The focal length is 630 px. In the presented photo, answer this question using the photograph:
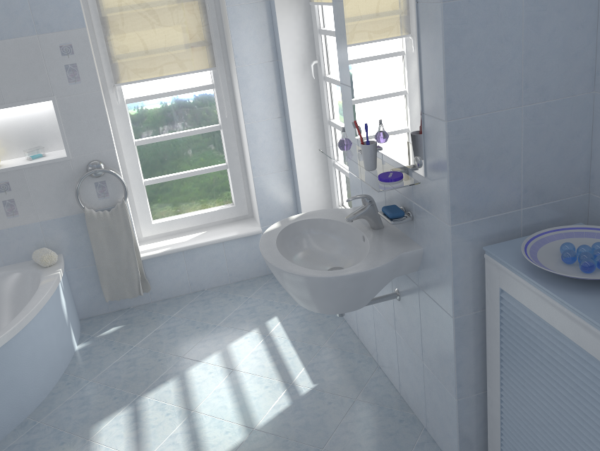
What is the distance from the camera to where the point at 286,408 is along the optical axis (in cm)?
281

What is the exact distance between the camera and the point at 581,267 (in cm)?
173

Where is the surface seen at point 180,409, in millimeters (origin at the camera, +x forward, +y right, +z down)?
(2888, -553, 849)

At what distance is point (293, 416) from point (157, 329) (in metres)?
1.18

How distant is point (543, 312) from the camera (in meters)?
1.75

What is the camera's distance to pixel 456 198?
1943 millimetres

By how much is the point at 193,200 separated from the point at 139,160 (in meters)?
0.42

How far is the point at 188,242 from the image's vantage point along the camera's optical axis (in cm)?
387

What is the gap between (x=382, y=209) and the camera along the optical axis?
228cm

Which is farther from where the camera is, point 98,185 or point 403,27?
point 98,185

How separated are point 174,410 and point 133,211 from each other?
1.45 metres

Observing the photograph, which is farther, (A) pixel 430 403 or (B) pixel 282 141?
(B) pixel 282 141

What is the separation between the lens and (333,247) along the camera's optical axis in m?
2.56

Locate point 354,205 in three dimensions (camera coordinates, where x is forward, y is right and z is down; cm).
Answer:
(285, 24, -9)

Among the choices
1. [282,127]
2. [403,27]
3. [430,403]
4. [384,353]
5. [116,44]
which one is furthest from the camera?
[282,127]

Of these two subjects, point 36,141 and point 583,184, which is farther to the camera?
point 36,141

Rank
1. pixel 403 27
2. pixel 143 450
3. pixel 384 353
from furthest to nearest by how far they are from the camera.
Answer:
1. pixel 384 353
2. pixel 143 450
3. pixel 403 27

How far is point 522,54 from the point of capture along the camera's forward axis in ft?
6.06

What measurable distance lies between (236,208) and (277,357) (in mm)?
1202

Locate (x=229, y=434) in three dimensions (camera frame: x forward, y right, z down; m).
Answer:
(2.69, -0.31, 0.90)

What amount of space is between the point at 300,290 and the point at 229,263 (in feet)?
5.96

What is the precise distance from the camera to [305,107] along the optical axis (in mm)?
3665

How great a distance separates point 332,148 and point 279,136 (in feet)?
4.15
